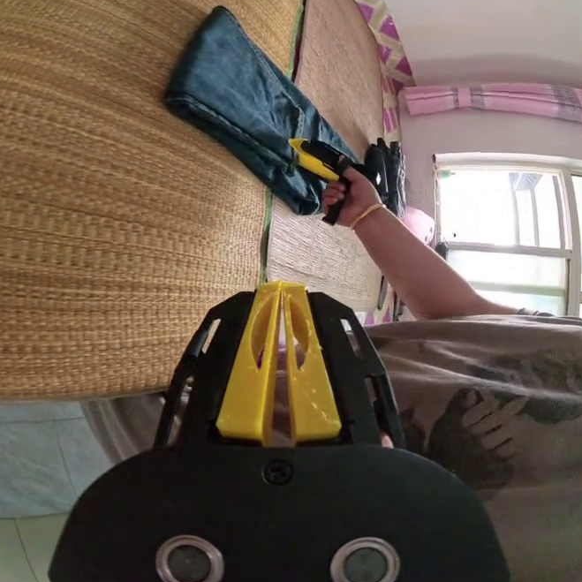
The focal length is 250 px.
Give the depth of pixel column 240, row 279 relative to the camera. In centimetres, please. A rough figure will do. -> 39
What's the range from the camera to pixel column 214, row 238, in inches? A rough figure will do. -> 13
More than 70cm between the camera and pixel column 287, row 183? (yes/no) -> No
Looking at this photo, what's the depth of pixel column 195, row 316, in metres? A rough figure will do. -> 0.31
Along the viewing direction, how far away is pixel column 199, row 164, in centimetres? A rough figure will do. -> 30
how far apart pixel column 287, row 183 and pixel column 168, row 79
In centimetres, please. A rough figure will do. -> 28
